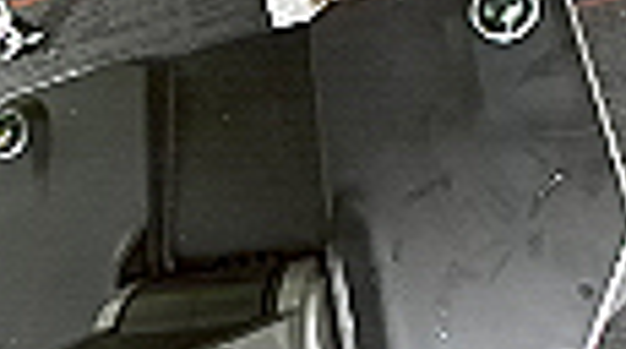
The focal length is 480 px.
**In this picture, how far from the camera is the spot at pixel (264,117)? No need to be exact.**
Approximately 49 cm.

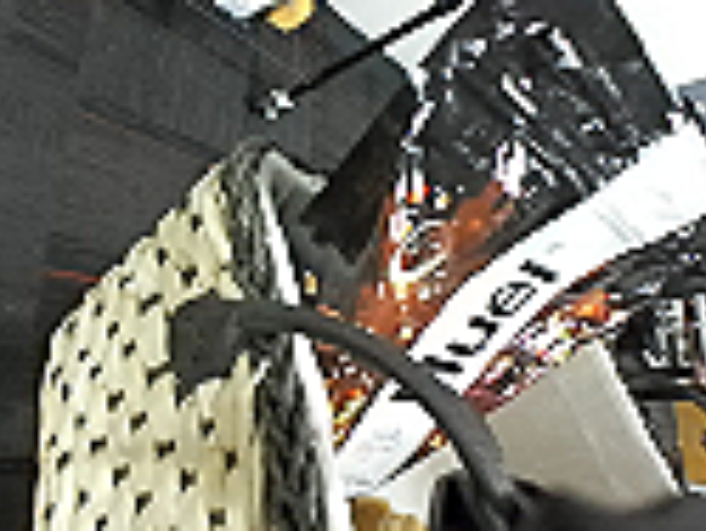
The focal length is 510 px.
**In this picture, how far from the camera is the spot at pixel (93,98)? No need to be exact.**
Approximately 105 cm.

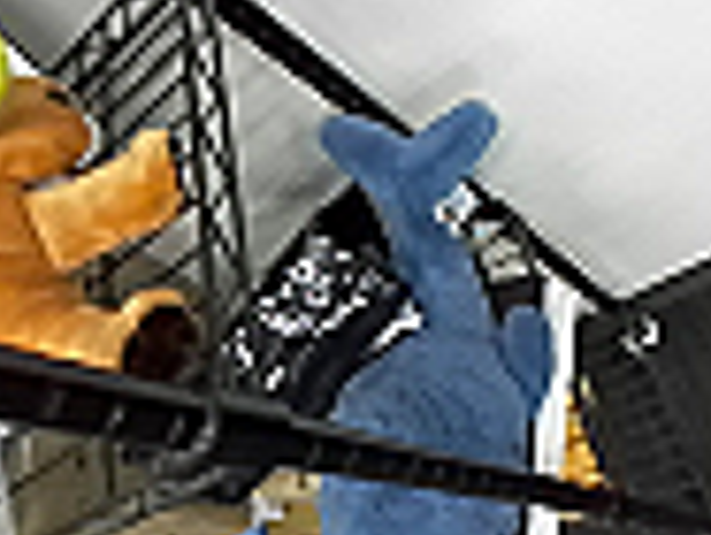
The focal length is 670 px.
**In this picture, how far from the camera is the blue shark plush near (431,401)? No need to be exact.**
Approximately 49 cm.

